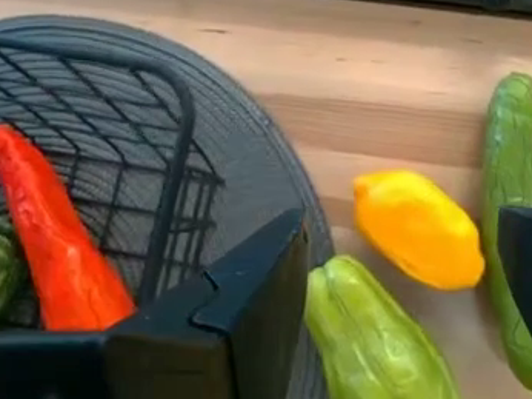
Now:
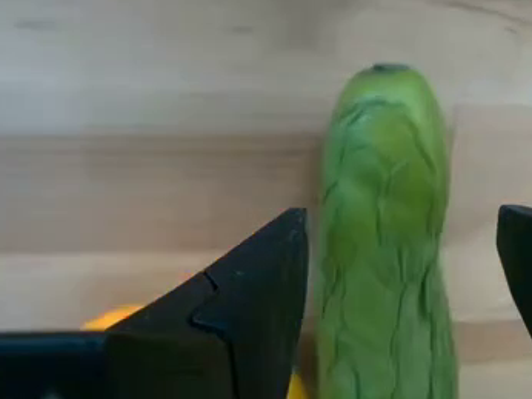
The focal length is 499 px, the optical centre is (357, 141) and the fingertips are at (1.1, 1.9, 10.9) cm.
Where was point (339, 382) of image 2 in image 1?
[495, 195]
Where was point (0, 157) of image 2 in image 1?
[348, 109]
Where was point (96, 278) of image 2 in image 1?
[373, 166]
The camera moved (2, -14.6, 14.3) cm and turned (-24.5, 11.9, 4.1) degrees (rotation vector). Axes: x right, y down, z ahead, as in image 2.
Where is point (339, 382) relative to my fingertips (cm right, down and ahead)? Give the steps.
In image 1: (495, 195)
Lens distortion: small
Corrected for the turn = (495, 195) rotated by (24.5, -11.9, -4.1) degrees = (386, -30)
Disparity in y = -30 − 382 = -412 px
Pixels from centre = -30 − 141 = -171 px
Depth = (focal length × move down − pixels from centre × move ahead) ÷ disparity = (499 × (-14.6) − (-171) × 14.3) ÷ (-412) = (-7285.4 − (-2445.3)) ÷ (-412) = -4840.1 ÷ (-412) = 11.7 cm
Right of the camera = (x − centre x) × depth ÷ focal length = (339 − 357) × 11.7 ÷ 499 = -0.4 cm
Down from the camera = (y − centre y) × depth ÷ focal length = (382 − 141) × 11.7 ÷ 499 = 5.7 cm
From the fingertips = (right, down, depth) − fingertips = (-0.4, 5.7, 11.7) − (1.1, 1.9, 10.9) = (-1.5, 3.8, 0.8) cm
Between the fingers? no
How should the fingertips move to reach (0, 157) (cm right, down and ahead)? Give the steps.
In image 1: (348, 109)
Lens distortion: small
Corrected for the turn = (348, 109) rotated by (24.5, -11.9, -4.1) degrees = (221, -126)
Disparity in y = -126 − 157 = -283 px
Pixels from centre = -126 − 141 = -267 px
Depth = (focal length × move down − pixels from centre × move ahead) ÷ disparity = (499 × (-14.6) − (-267) × 14.3) ÷ (-283) = (-7285.4 − (-3818.1)) ÷ (-283) = -3467.3 ÷ (-283) = 12.3 cm
Right of the camera = (x − centre x) × depth ÷ focal length = (0 − 357) × 12.3 ÷ 499 = -8.8 cm
Down from the camera = (y − centre y) × depth ÷ focal length = (157 − 141) × 12.3 ÷ 499 = 0.4 cm
From the fingertips = (right, down, depth) − fingertips = (-8.8, 0.4, 12.3) − (1.1, 1.9, 10.9) = (-9.9, -1.5, 1.4) cm
Between the fingers? no
